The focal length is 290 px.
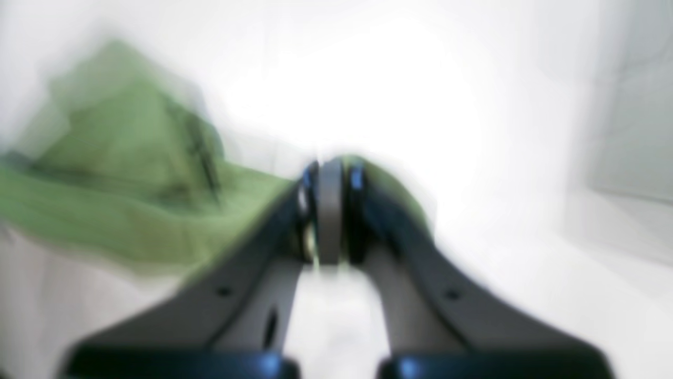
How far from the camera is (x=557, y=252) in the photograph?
12.53 inches

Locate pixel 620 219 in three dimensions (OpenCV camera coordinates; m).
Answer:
(0.302, 0.031, 0.303)

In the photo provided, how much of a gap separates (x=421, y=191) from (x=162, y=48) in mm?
336

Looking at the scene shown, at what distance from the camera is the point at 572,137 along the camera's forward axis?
0.30 m

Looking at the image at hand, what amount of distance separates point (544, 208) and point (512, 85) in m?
0.14

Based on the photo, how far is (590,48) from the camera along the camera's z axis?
0.29m

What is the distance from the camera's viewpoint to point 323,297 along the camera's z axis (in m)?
0.36

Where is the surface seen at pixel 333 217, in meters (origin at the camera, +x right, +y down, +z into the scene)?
(-0.001, 0.009, 0.094)

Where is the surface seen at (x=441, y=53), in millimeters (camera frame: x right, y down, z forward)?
(113, -146, 310)

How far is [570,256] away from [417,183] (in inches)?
7.30

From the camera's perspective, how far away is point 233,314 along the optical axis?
52 mm

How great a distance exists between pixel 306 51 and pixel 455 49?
0.16m

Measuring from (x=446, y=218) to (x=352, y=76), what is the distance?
0.636ft

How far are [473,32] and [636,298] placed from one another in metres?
0.34

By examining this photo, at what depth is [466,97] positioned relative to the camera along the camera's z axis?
313 millimetres

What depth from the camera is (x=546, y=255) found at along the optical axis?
0.32m

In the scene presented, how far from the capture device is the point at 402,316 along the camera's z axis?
0.07 m

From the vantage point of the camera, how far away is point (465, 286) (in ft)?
0.20
